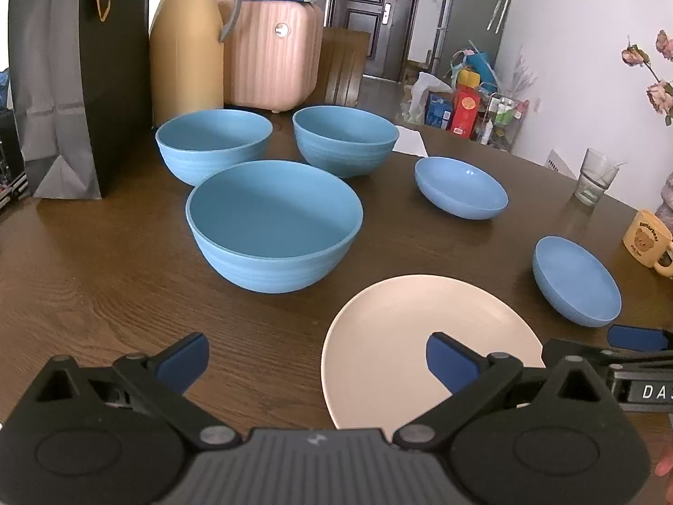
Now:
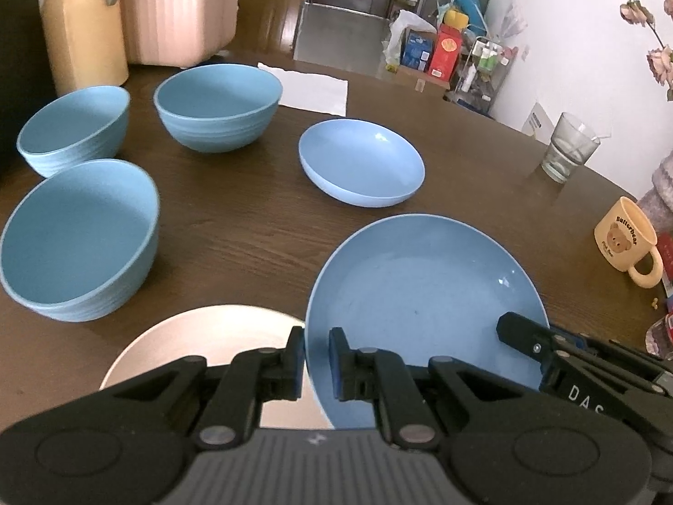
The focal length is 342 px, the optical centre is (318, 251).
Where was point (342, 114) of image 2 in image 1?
[425, 155]
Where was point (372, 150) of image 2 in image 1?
[462, 181]
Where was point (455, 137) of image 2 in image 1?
[511, 174]
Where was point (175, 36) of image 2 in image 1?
[274, 81]
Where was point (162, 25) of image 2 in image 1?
[262, 69]
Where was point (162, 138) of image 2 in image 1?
hidden
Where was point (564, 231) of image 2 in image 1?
[603, 239]
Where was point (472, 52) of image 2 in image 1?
[488, 108]
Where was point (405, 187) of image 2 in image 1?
[497, 204]
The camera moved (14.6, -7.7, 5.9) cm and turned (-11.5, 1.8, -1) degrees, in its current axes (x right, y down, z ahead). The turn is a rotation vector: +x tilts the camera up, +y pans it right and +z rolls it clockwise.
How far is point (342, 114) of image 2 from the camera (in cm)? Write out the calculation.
In image 1: (425, 155)
Lens distortion: too large to triangulate
Depth by eye ≈ 47.9 cm
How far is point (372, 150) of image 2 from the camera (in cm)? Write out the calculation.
In image 1: (462, 181)
Lens distortion: too large to triangulate
Depth by eye ≈ 40.9 cm
